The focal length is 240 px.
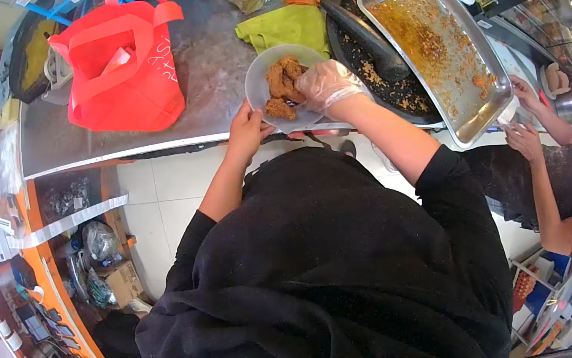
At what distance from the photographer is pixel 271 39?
432 millimetres

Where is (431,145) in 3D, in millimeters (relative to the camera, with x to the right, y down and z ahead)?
(255, -60, 350)

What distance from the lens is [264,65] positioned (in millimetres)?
447

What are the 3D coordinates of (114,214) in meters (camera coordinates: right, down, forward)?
(-1.070, 0.216, 1.170)

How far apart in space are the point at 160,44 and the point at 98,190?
1.33m

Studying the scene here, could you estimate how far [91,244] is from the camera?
1083 mm

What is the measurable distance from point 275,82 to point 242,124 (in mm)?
125

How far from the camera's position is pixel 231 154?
0.39 meters

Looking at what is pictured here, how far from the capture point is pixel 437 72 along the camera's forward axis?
40.7 cm

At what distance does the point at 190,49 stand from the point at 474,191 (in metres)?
0.63

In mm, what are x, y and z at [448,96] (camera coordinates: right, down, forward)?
(366, -186, 411)

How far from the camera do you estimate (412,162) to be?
346 mm

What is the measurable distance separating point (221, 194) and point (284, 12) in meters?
0.43

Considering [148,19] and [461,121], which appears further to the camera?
[461,121]

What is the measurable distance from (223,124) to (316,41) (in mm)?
274

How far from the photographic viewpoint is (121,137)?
0.49m

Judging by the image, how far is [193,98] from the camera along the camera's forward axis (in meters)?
0.47

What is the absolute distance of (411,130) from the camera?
1.161 ft

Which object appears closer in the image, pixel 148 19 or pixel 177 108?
pixel 148 19

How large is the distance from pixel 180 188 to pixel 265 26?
3.500 ft
